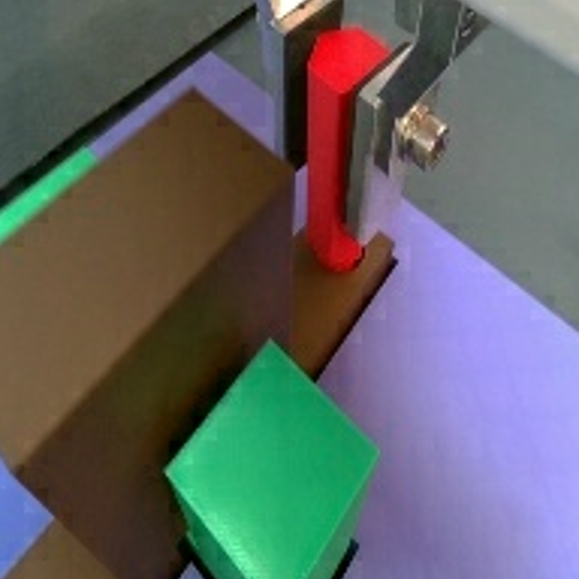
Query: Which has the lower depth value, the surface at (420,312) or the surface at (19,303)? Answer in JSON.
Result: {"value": "surface at (19,303)"}
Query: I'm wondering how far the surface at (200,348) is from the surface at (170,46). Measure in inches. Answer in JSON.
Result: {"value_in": 10.6}
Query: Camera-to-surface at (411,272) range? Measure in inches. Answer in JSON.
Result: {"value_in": 7.1}
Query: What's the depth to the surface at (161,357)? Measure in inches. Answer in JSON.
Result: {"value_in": 3.3}
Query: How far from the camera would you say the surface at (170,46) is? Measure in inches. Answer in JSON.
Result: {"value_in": 12.5}
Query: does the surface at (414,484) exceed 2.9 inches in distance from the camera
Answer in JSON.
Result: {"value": true}
